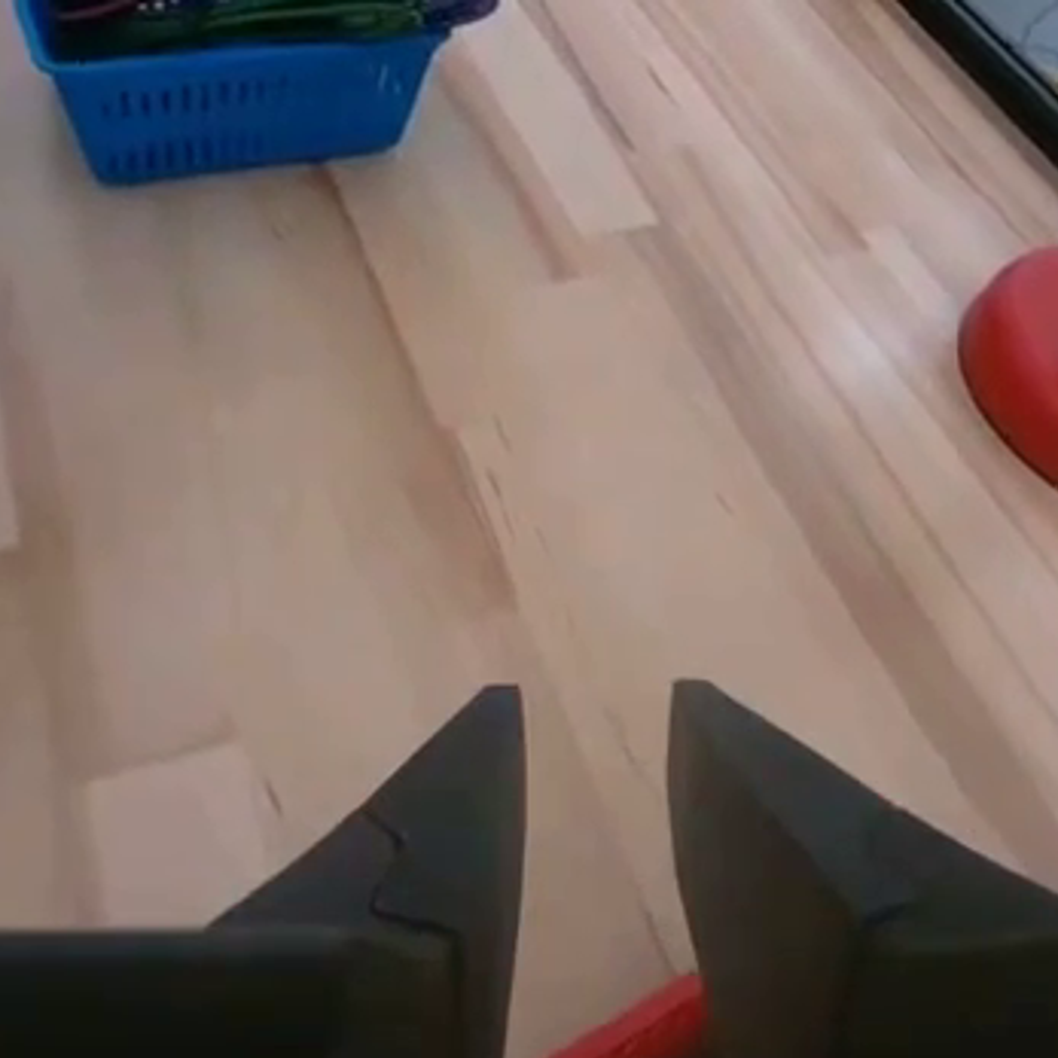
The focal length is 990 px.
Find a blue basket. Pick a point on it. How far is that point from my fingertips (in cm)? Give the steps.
Where the fingertips would meet: pixel (608, 721), depth ~ 10.9 cm
Blue basket: pixel (196, 111), depth ~ 36.0 cm
Ahead = object depth - fingertip depth = 36.0 - 10.9 = 25.1 cm
Right of the fingertips ~ -12.6 cm
Down from the fingertips ~ -18.1 cm
Straight-line distance = sqrt(ahead**2 + right**2 + down**2) = sqrt(25.1**2 + (-12.6)**2 + (-18.1)**2) = 33.4 cm
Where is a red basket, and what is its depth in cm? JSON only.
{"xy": [650, 1035], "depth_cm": 20.1}
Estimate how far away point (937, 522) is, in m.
0.367
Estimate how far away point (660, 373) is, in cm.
38.3
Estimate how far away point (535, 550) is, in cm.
32.6
